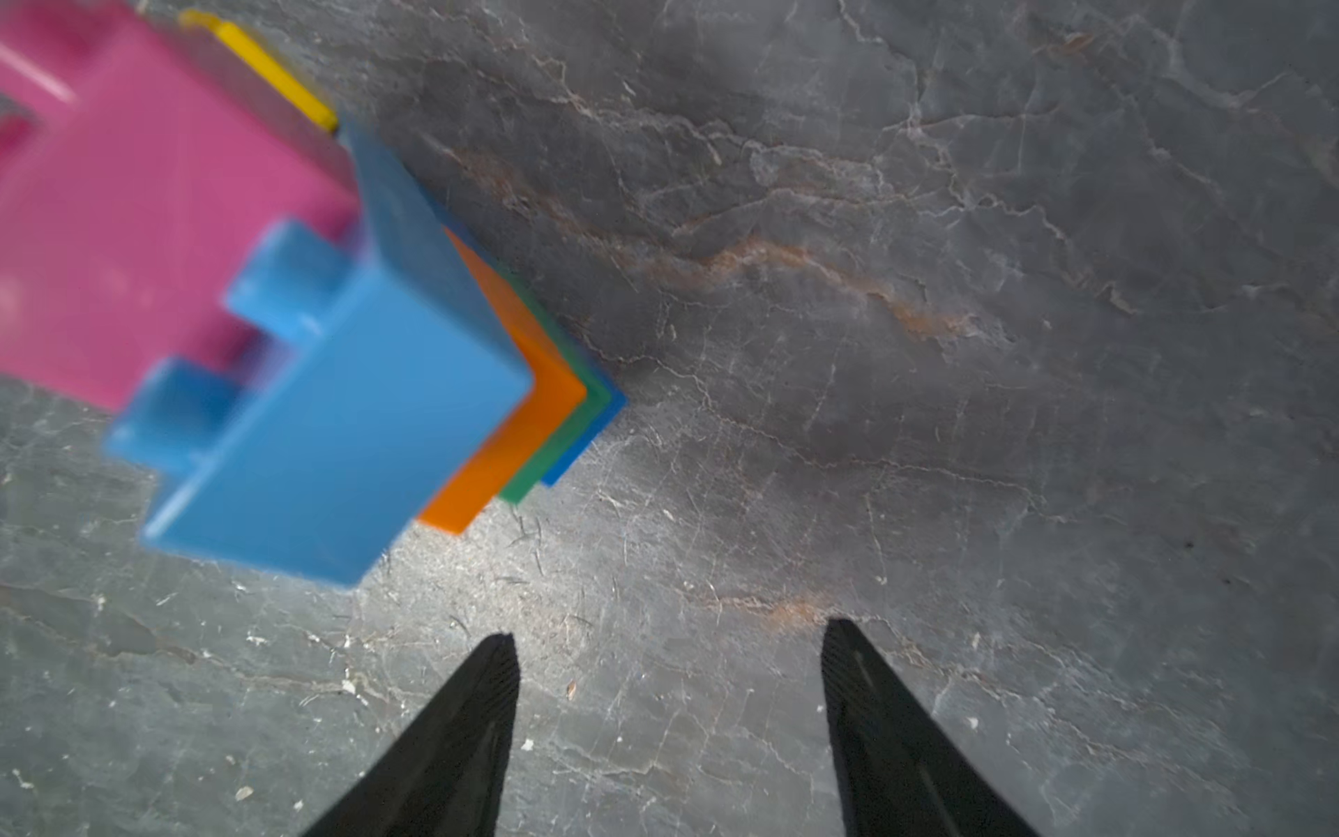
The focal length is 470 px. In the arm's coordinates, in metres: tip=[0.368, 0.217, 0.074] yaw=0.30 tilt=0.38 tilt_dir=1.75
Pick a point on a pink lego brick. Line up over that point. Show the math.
Pink lego brick: pixel (160, 155)
Where the gripper would land: (653, 550)
Error right in the image ≈ -0.059 m
Error up in the image ≈ 0.080 m
Image right, in the arm's axes = (cos(yaw), sin(yaw)) = (cos(0.30), sin(0.30)) = (0.955, 0.296)
Image up, in the arm's axes = (-sin(yaw), cos(yaw)) = (-0.296, 0.955)
Move = error right × image right + error up × image up = -0.059 × (0.955, 0.296) + 0.080 × (-0.296, 0.955) = (-0.080, 0.059) m
New position = tip + move = (0.368, 0.217) + (-0.080, 0.059) = (0.288, 0.276) m
Length of the move = √((-0.080)² + 0.059²) = 0.099 m
Lined up to begin with (within 0.02 m)? 0.099 ≥ 0.02, so no
